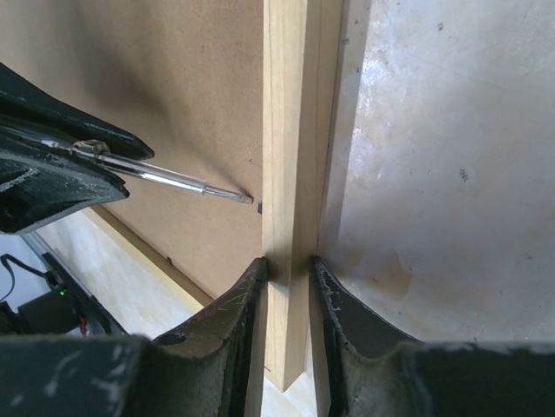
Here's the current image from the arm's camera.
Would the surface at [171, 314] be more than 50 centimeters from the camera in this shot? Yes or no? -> No.
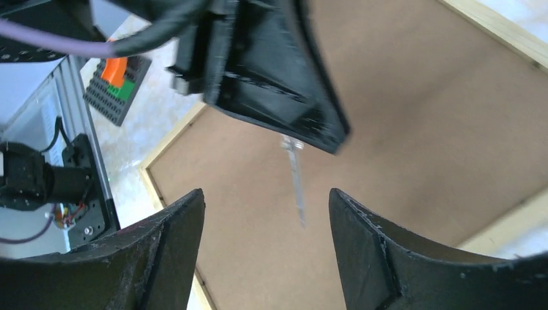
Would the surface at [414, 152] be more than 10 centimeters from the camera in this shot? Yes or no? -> Yes.
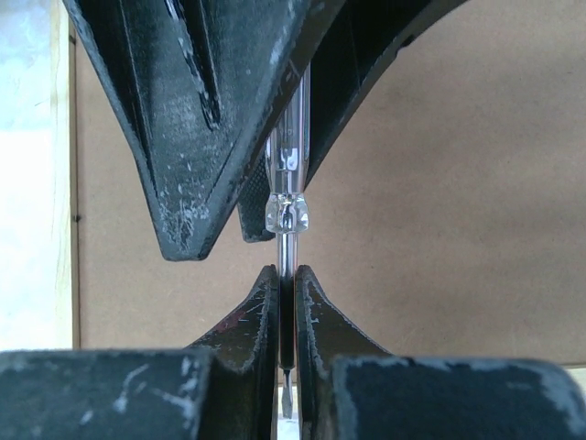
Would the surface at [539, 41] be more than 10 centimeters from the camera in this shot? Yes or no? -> Yes.
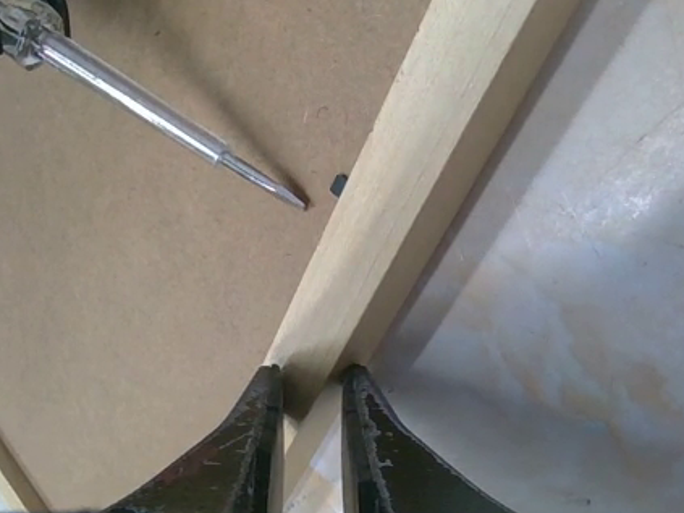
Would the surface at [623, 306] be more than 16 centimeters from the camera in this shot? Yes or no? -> No.
